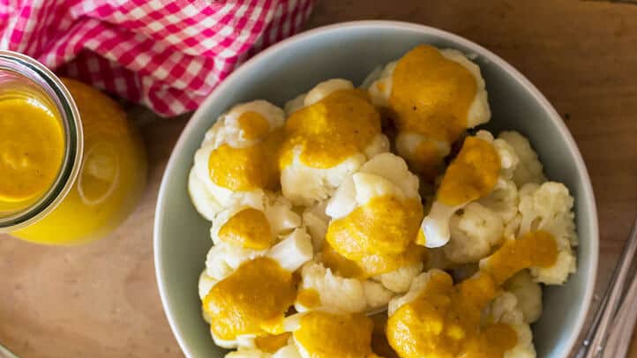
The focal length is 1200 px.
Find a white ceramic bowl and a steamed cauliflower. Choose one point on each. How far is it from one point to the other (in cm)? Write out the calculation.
White ceramic bowl: pixel (355, 63), depth ≈ 54.2 cm
Steamed cauliflower: pixel (429, 104), depth ≈ 49.7 cm
Gap in the image plane ≈ 4.0 cm
Depth gap = 54.2 − 49.7 = 4.5 cm
Total distance = √(gap in the image plane² + depth gap²) = √(4.0² + 4.5²) = 6.0 cm
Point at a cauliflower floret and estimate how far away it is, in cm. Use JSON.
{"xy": [371, 188], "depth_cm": 47.6}
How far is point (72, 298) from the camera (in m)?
0.576
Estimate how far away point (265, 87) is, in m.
0.538
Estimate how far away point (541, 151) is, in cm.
54.0
